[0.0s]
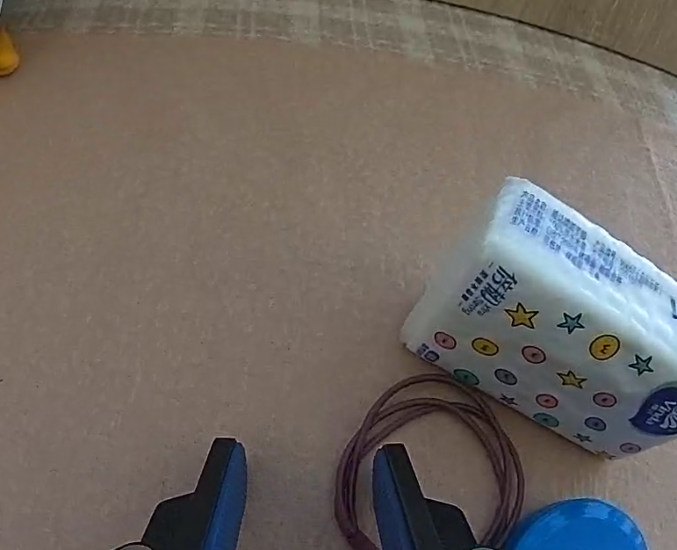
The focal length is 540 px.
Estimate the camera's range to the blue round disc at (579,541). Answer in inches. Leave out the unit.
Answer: 4.5
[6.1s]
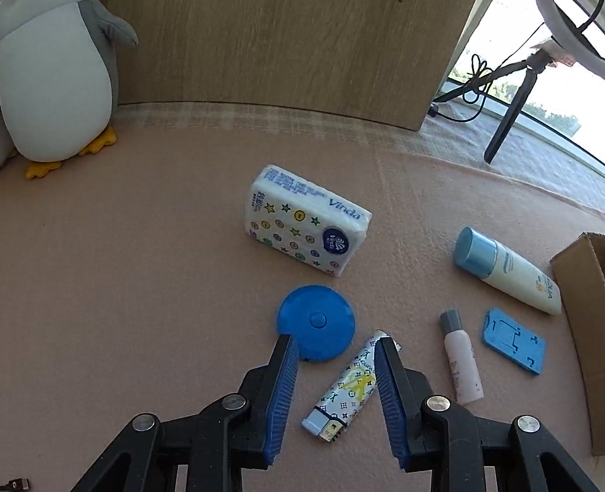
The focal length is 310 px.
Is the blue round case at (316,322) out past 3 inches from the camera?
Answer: Yes
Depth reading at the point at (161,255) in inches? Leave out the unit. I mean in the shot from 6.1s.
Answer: 7.9
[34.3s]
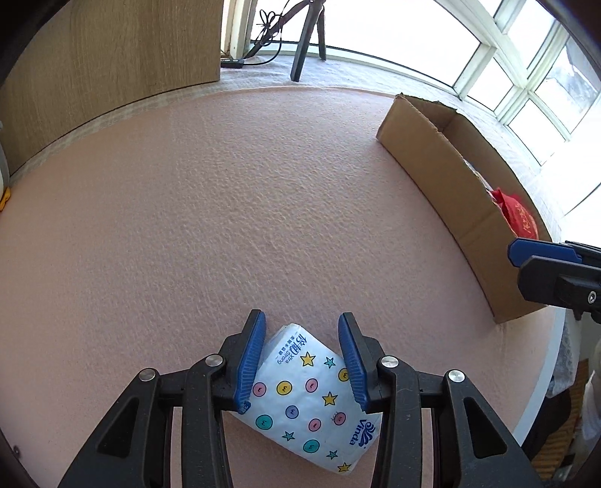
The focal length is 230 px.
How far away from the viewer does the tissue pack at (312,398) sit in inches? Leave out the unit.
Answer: 3.6
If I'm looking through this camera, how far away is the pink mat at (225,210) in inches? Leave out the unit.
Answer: 6.0
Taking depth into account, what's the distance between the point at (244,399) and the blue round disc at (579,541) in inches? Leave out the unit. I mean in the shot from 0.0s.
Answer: 3.7
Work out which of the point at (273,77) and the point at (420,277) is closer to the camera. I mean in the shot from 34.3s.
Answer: point at (420,277)
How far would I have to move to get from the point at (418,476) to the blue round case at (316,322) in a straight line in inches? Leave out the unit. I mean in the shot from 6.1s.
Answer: 5.0
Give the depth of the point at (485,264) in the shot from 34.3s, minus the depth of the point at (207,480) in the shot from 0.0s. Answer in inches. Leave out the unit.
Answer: 2.6
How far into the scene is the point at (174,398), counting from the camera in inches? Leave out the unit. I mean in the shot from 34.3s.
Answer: 2.4
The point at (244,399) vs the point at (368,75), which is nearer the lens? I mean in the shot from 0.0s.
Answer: point at (244,399)
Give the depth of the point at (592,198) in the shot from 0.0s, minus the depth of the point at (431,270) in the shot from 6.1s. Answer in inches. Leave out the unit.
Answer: -2.0
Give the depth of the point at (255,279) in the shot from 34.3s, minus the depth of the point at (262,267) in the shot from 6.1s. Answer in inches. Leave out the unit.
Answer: -3.0
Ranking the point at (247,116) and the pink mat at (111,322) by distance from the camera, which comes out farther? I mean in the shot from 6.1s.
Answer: point at (247,116)
